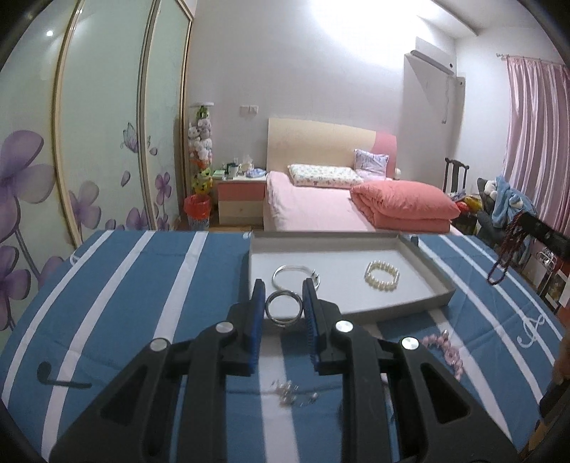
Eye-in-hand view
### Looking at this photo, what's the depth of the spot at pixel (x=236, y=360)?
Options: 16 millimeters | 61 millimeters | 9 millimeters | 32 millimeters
61 millimeters

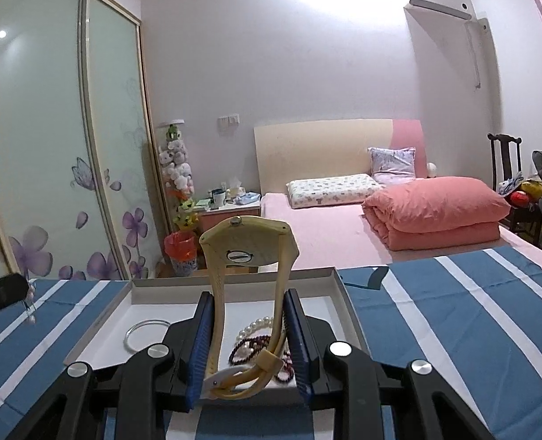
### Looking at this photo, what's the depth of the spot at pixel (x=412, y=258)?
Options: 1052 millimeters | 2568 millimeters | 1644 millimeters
1052 millimeters

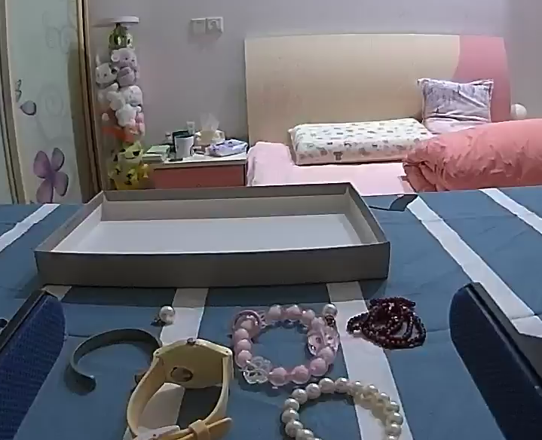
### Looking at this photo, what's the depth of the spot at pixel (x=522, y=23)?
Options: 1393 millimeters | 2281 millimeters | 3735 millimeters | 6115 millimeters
2281 millimeters

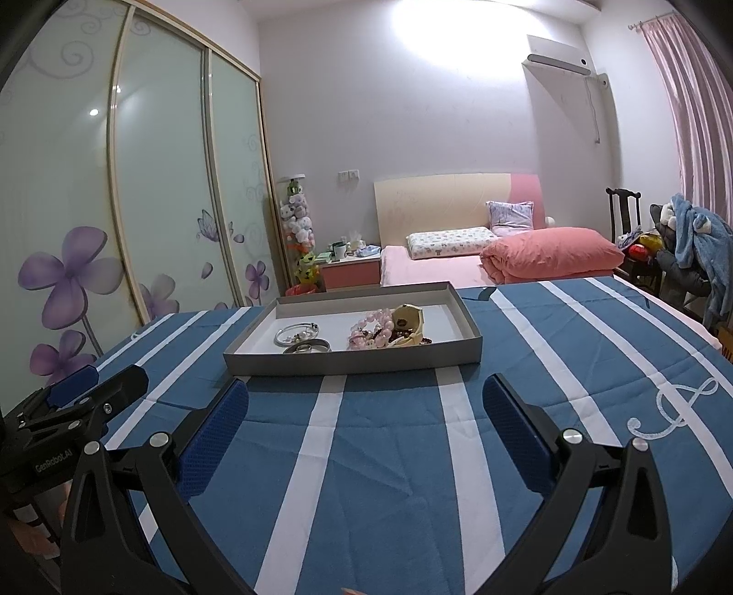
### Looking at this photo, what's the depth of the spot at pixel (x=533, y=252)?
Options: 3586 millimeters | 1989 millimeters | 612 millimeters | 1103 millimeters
1103 millimeters

